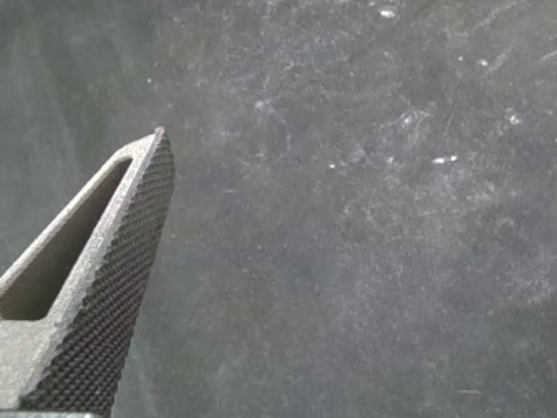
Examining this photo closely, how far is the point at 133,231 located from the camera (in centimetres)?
11.0

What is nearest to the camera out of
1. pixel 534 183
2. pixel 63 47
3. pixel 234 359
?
pixel 534 183

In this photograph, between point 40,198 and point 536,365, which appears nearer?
point 536,365

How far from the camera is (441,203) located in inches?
9.35

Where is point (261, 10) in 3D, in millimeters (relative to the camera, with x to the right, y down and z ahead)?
(-10, -121, 325)

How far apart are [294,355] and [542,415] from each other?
0.331 feet

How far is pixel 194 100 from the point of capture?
1.038 feet

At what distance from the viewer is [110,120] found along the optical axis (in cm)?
33.4

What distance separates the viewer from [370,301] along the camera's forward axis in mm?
234

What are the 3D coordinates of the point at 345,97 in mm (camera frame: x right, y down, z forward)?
(36, -59, 279)

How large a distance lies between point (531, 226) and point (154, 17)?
0.269 m

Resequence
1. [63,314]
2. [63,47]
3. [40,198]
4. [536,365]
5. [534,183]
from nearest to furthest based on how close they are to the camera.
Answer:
[63,314] → [536,365] → [534,183] → [40,198] → [63,47]

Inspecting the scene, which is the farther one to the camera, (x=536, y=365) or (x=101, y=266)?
(x=536, y=365)

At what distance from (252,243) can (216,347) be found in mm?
51

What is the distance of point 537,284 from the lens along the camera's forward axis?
20.9cm

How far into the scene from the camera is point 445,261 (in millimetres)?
227

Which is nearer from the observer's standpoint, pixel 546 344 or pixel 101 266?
pixel 101 266

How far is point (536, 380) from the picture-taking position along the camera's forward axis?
0.649ft

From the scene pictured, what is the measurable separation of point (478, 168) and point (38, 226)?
0.242 meters

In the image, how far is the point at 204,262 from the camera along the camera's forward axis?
27.2 centimetres

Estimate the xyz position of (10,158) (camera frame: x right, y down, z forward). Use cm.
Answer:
(-16.7, -3.2, 35.2)

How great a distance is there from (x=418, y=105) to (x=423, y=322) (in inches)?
4.20

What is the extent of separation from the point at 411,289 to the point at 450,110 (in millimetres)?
90
